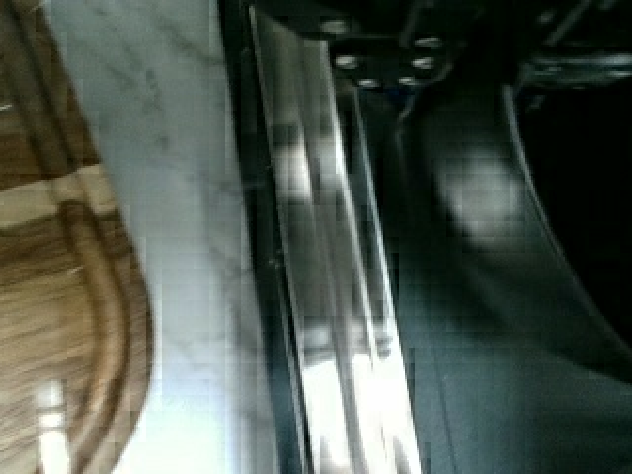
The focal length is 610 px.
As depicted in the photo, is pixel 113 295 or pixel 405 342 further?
pixel 405 342

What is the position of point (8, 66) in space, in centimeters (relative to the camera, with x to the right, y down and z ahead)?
(-8.3, -4.6, 16.5)

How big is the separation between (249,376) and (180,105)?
0.094 metres

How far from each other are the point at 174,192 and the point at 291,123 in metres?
0.047

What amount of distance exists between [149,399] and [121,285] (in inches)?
1.54

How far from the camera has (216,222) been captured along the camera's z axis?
0.677 ft

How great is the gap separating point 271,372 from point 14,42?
0.115 m

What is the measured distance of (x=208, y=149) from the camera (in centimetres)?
20.9

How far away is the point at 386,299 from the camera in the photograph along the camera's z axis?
0.584 feet

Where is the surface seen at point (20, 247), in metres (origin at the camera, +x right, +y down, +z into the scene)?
(-0.076, 0.003, 0.159)

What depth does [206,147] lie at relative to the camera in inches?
8.23

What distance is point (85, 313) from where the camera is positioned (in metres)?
0.165

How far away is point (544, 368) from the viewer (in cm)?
23.4

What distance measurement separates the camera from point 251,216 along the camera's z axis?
18.2cm

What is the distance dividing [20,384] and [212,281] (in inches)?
2.62

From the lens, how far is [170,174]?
0.201 metres

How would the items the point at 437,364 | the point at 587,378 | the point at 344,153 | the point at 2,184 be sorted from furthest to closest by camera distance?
the point at 587,378, the point at 437,364, the point at 344,153, the point at 2,184

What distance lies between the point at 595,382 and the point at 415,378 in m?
0.098

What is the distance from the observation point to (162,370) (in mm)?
189

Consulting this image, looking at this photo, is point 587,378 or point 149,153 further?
point 587,378

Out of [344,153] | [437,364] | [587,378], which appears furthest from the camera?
[587,378]

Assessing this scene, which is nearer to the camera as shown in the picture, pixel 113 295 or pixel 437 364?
pixel 113 295

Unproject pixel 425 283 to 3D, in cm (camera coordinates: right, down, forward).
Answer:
(3.6, 1.5, 20.0)
